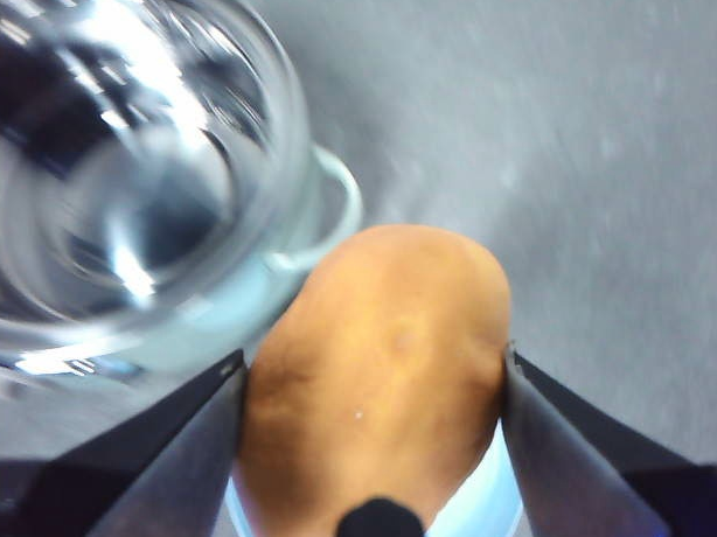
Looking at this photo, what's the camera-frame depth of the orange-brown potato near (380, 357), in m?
Approx. 0.104 m.
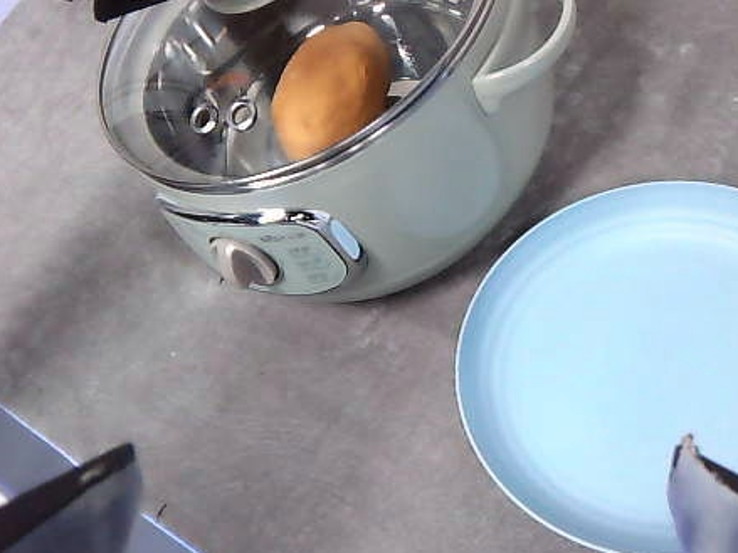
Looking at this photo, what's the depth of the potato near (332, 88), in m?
Approx. 0.434 m.
